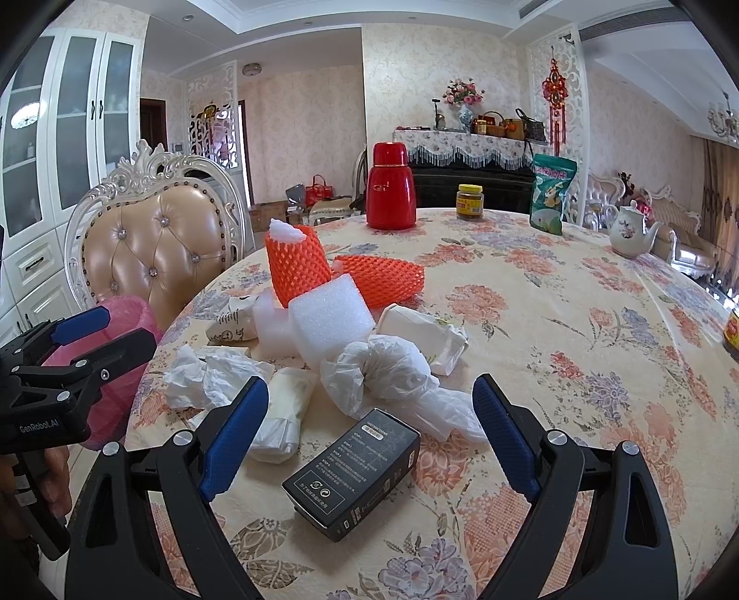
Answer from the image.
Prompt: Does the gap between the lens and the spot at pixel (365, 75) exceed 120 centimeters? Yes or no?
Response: yes

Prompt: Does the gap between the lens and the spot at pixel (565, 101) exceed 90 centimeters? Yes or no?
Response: yes

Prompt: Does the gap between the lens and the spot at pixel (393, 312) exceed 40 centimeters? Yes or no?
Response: no

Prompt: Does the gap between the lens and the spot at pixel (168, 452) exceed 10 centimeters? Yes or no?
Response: no

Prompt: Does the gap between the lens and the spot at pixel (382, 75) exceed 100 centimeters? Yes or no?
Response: yes

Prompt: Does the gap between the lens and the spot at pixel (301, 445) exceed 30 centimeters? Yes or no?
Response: no

